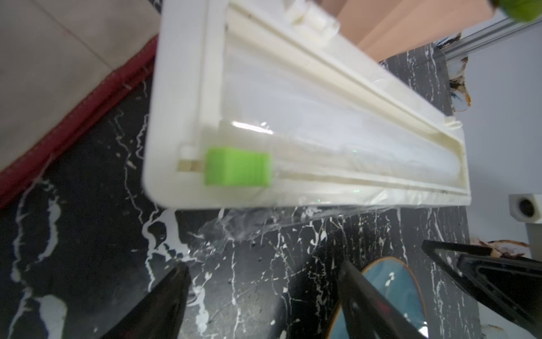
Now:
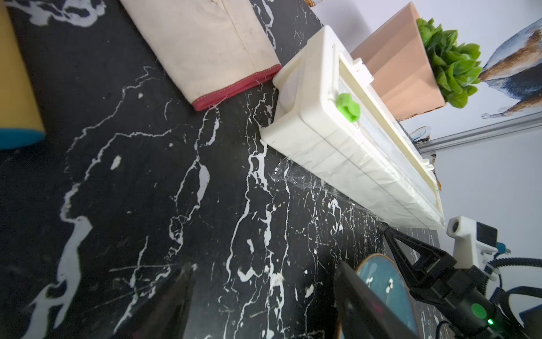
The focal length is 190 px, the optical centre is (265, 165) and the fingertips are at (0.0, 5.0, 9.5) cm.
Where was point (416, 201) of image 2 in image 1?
[424, 203]
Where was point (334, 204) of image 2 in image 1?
[311, 211]
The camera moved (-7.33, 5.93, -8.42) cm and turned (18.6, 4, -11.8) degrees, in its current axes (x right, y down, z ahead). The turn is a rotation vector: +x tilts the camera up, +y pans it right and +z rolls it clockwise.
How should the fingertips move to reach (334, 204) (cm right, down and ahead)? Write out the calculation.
Same point in image 1: (311, 211)
Lens distortion: small
With the camera's turn undone = (311, 211) rotated by (-18.6, -4, 11.8) degrees = (284, 292)
Shift in y = 292 - 204 = 88 px
Pixels from centre = 292 - 165 = 127 px
Depth = (focal length * move down - pixels from centre * move ahead) / shift = (190 * 5.93 - 127 * (-8.42)) / 88 = (1126.7 - (-1069.34)) / 88 = 2196.04 / 88 = 25.0 cm
Right of the camera ≈ 9.1 cm
Down from the camera ≈ 4.8 cm
From the fingertips = (right, down, depth) - fingertips = (9.1, 4.8, 25.0) - (0.0, 5.0, 9.5) = (9.1, -0.2, 15.5) cm
If I closed now, would that point be between the fingertips? no
